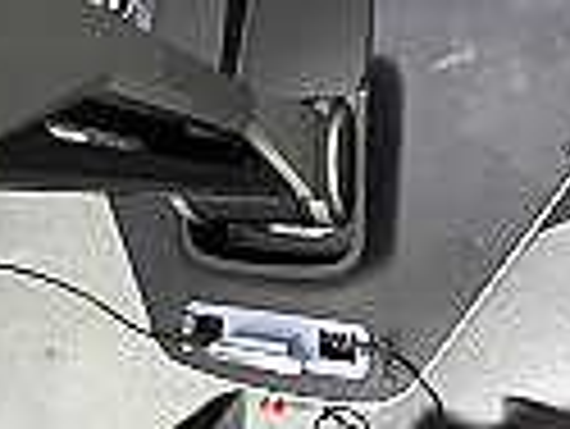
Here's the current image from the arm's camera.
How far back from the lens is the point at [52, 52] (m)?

Around 0.153 m.

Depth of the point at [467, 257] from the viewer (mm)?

359 mm or so.

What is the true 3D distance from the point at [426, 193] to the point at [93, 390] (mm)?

Approximately 995 mm.

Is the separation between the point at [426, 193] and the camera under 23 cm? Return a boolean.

false

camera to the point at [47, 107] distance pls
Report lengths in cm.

Depth: 15.3 cm.

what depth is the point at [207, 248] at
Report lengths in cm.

Somewhere near 47.9 cm.

